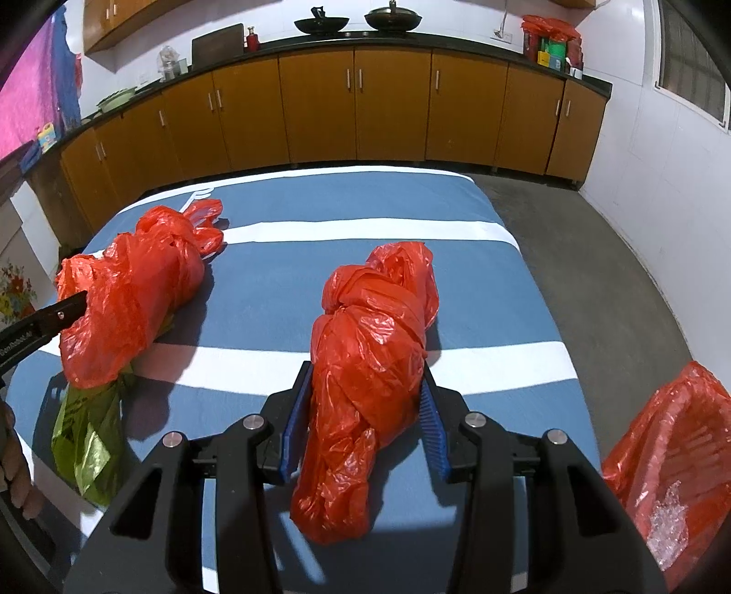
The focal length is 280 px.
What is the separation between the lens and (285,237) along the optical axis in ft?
0.728

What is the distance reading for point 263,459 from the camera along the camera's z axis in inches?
2.46

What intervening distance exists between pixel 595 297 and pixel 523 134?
3.289ft

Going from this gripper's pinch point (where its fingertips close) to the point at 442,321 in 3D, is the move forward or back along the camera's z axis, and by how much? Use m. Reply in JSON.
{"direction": "forward", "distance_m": 0.036}

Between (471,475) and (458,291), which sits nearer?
(471,475)

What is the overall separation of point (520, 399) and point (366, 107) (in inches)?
58.02

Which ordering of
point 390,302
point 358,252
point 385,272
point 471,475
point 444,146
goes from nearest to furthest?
1. point 471,475
2. point 390,302
3. point 385,272
4. point 358,252
5. point 444,146

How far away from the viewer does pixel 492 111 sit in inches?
45.19

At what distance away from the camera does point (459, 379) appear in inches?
5.44

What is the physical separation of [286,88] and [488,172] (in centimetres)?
124.3

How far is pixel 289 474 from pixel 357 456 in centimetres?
2.7

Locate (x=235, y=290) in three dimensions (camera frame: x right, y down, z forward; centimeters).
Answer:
(-9.1, -0.5, 18.3)

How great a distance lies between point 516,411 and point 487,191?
57.95 inches

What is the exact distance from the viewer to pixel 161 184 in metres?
1.420

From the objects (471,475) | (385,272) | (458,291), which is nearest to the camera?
(471,475)

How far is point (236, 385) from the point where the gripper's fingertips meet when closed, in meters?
0.072

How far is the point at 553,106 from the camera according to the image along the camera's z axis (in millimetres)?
1037

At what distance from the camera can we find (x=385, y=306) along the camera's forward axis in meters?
0.104

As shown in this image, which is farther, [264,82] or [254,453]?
[264,82]

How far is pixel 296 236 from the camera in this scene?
0.731ft

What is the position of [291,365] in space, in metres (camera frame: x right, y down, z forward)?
(-0.040, 0.037, 0.145)

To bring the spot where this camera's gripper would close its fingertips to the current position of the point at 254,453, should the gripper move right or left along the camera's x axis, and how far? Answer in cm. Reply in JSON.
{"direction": "left", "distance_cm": 3.1}

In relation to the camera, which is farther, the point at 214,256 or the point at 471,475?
the point at 214,256

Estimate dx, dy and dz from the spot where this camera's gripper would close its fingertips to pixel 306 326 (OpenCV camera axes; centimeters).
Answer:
(-3.5, -1.9, 3.3)

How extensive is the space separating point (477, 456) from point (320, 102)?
1531 mm

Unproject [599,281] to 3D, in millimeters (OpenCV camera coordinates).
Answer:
(998, -67, 888)

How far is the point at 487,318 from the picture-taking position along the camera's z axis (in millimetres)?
165
